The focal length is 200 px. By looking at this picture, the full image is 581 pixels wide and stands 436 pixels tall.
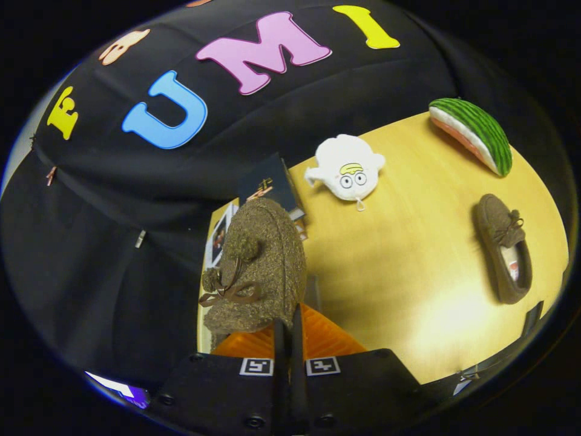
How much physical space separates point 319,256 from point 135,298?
3.031 feet

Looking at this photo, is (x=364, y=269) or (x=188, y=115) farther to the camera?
(x=188, y=115)

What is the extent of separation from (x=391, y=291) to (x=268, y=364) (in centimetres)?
33.9

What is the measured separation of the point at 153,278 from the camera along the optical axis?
81.8cm

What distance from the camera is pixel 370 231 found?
42.1 cm

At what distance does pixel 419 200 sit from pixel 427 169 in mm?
113

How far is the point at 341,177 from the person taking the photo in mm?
434

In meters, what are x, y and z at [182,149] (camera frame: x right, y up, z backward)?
(-0.418, 0.311, -0.648)

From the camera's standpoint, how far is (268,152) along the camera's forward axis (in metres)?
0.734

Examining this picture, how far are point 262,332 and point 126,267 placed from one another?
1045 millimetres

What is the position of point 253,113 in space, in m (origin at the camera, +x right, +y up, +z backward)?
(-0.127, 0.419, -0.596)

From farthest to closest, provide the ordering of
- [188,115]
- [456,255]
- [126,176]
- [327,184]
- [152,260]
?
[152,260] → [126,176] → [188,115] → [327,184] → [456,255]

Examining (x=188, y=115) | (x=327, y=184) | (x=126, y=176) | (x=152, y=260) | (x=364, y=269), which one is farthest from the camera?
(x=152, y=260)

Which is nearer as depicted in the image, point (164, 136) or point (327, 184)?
point (327, 184)

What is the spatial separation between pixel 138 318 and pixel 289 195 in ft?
3.195

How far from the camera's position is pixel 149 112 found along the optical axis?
47.6 centimetres

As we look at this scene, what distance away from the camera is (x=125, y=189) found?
693 mm

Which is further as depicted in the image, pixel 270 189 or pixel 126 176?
pixel 126 176

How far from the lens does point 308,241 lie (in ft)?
1.659

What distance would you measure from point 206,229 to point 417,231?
3.152 feet

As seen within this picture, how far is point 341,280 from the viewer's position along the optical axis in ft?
1.310

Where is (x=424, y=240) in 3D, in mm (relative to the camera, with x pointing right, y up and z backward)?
(268, -49, -330)

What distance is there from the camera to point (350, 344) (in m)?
0.079
